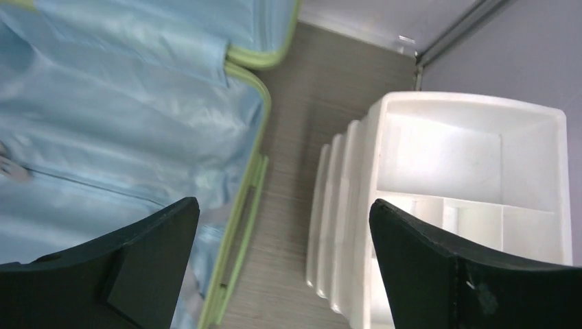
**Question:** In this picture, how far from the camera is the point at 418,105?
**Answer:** It's 29.1 centimetres away.

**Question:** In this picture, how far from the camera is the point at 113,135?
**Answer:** It's 45.4 centimetres away.

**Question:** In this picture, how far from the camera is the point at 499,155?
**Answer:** It's 31.7 centimetres away.

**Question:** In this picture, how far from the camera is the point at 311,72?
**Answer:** It's 54.2 centimetres away.

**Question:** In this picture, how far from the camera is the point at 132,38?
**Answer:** It's 37.3 centimetres away.

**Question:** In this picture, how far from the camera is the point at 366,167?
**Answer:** It's 29.7 centimetres away.

